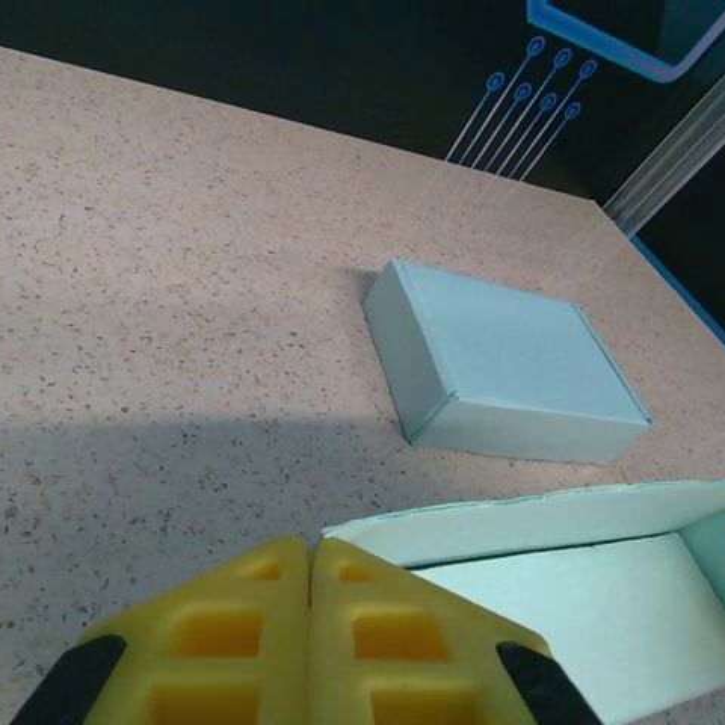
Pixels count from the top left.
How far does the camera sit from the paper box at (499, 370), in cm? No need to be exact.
31 centimetres.
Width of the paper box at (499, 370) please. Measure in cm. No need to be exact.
16 centimetres.
